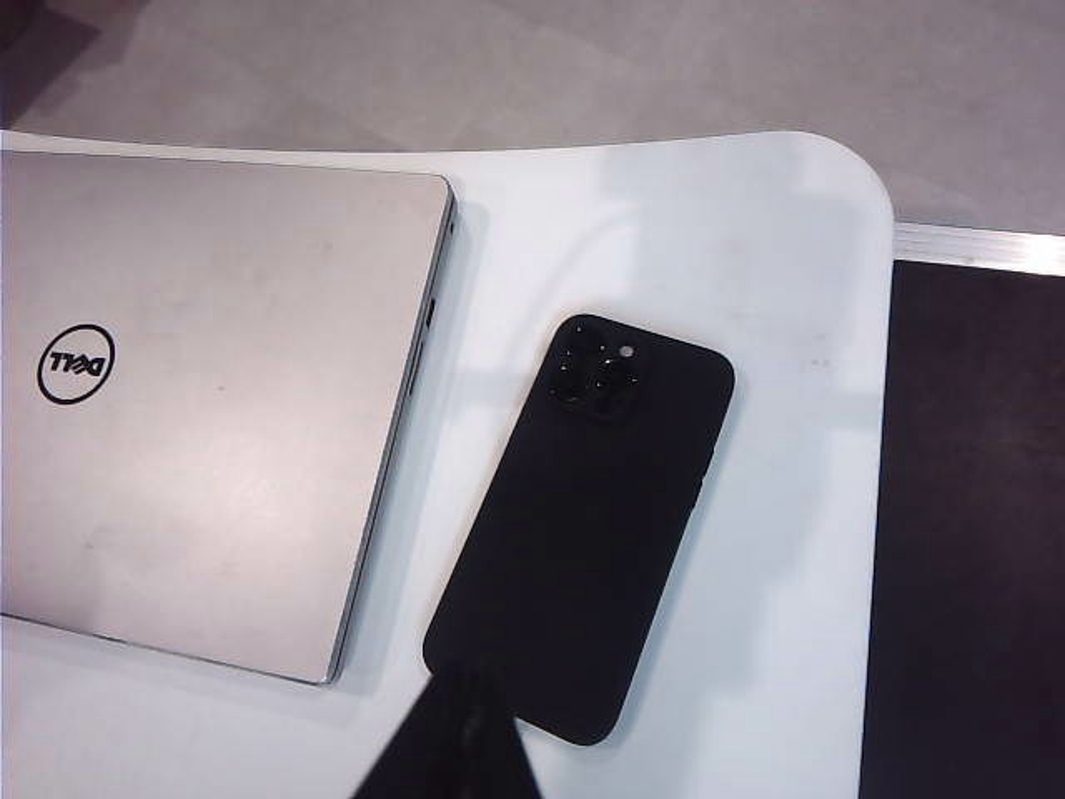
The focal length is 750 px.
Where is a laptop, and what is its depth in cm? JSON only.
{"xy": [200, 450], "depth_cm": 33.0}
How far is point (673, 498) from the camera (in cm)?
29.7
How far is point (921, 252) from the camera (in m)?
0.507
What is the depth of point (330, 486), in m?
0.313
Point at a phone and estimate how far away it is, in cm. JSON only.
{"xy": [583, 516], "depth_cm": 30.0}
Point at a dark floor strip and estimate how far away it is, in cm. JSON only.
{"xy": [974, 516], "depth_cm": 41.9}
